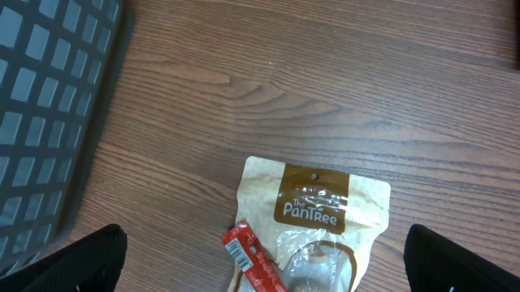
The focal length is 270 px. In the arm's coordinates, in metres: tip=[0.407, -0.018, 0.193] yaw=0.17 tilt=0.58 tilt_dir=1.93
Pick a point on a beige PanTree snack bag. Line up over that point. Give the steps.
Beige PanTree snack bag: pixel (313, 210)
Where the gripper would land: (282, 198)
Gap right in the picture ≈ 0.032 m
Gap up in the picture ≈ -0.011 m
Picture right, in the arm's axes = (cos(yaw), sin(yaw)) = (cos(0.17), sin(0.17)) = (0.986, 0.169)
Picture up, in the arm's axes = (-sin(yaw), cos(yaw)) = (-0.169, 0.986)
Move = gap right × picture right + gap up × picture up = 0.032 × (0.986, 0.169) + (-0.011) × (-0.169, 0.986) = (0.033, -0.005) m
Target = tip + move = (0.407, -0.018) + (0.033, -0.005) = (0.440, -0.023) m
Distance to move = √(0.033² + (-0.005)²) = 0.033 m
Already lined up (within 0.02 m)? 0.033 ≥ 0.02, so no
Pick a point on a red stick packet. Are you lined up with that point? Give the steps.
Red stick packet: pixel (240, 242)
Where the gripper would land: (282, 198)
Gap right in the picture ≈ -0.043 m
Gap up in the picture ≈ -0.045 m
Picture right, in the arm's axes = (cos(yaw), sin(yaw)) = (cos(0.17), sin(0.17)) = (0.986, 0.169)
Picture up, in the arm's axes = (-sin(yaw), cos(yaw)) = (-0.169, 0.986)
Move = gap right × picture right + gap up × picture up = -0.043 × (0.986, 0.169) + (-0.045) × (-0.169, 0.986) = (-0.035, -0.052) m
Target = tip + move = (0.407, -0.018) + (-0.035, -0.052) = (0.372, -0.070) m
Distance to move = √((-0.035)² + (-0.052)²) = 0.063 m
Lined up (within 0.02 m)? 0.063 ≥ 0.02, so no
